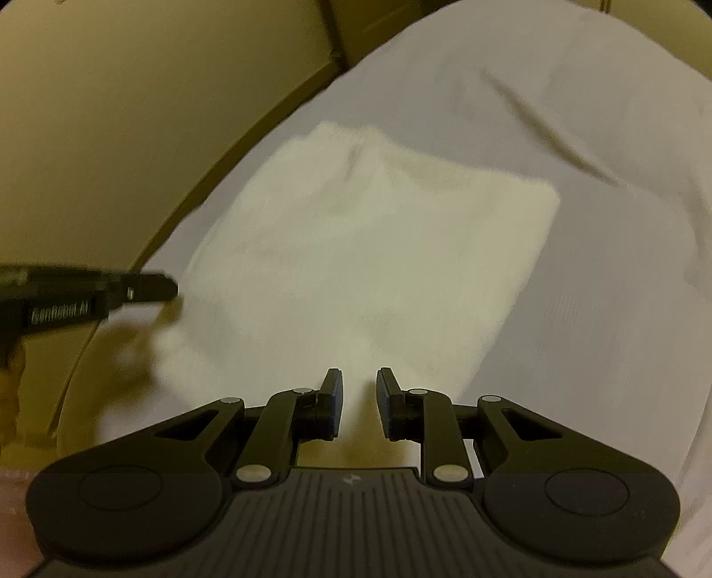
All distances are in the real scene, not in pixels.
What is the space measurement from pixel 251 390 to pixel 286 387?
0.078 ft

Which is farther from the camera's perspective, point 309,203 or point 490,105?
point 490,105

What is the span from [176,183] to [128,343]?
1043mm

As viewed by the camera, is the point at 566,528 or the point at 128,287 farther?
the point at 128,287

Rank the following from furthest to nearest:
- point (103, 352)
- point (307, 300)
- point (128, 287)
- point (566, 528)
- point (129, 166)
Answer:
point (129, 166), point (103, 352), point (307, 300), point (128, 287), point (566, 528)

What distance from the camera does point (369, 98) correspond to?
0.328 m

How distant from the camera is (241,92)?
1048mm

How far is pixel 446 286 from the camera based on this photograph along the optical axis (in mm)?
209

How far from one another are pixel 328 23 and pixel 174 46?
0.756 metres

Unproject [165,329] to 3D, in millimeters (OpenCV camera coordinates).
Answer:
(-144, 19, 221)

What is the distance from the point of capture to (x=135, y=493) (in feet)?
0.144

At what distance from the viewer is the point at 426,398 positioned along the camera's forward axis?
0.100 m

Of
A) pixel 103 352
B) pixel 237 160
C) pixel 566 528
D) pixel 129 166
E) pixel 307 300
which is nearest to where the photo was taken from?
pixel 566 528

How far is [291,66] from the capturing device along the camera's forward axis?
1.153 m

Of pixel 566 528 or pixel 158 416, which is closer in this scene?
pixel 566 528

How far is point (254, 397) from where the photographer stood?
0.634 feet

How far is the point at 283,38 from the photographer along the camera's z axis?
3.337 ft

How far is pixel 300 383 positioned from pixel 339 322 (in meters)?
0.044

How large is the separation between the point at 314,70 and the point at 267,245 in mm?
1484

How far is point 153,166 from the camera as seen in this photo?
92.9 centimetres

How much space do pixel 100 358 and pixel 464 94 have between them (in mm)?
476

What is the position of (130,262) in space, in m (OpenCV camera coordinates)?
(-0.852, -0.158, 1.042)

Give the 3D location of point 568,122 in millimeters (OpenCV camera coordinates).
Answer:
(226, -194, 263)
